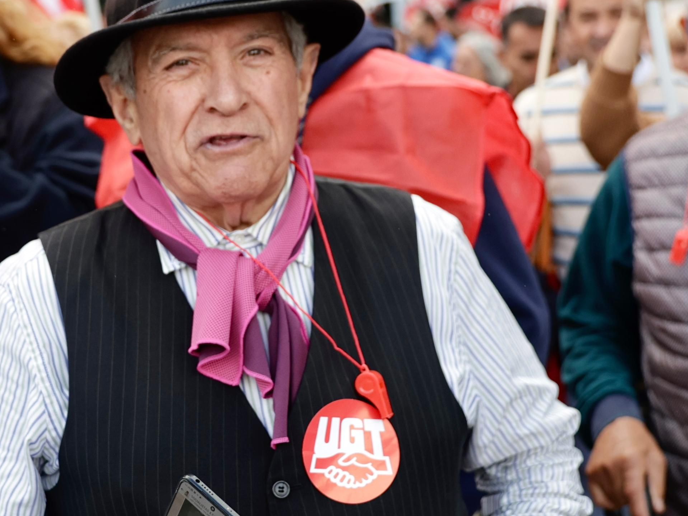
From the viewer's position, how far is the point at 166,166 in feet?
6.64

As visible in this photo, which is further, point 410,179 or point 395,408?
point 410,179

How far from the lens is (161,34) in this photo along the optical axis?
202 cm

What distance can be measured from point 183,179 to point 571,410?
734 millimetres

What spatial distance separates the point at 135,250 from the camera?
6.64 ft

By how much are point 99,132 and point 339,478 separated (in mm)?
1474

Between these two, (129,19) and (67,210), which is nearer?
(129,19)

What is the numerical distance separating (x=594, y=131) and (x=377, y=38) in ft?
3.80

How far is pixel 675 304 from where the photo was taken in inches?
113

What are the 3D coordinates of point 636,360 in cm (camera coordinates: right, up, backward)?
(63, -22, -312)

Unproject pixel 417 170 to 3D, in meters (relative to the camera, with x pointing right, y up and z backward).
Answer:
(0.14, 0.17, -2.70)

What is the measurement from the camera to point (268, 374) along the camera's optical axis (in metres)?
1.93

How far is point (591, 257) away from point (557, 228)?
39.0 inches

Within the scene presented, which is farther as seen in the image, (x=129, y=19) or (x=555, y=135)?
(x=555, y=135)

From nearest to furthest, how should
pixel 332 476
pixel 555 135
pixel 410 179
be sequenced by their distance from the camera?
pixel 332 476
pixel 410 179
pixel 555 135

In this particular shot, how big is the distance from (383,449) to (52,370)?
480mm

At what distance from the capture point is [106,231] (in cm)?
205

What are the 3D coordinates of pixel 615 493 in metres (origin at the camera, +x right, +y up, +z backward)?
(0.53, -0.46, -2.80)

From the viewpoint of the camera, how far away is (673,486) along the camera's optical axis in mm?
2945

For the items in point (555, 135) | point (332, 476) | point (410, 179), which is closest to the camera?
point (332, 476)

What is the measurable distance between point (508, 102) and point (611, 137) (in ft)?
2.90

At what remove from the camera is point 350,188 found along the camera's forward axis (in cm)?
218

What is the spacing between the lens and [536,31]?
297 inches
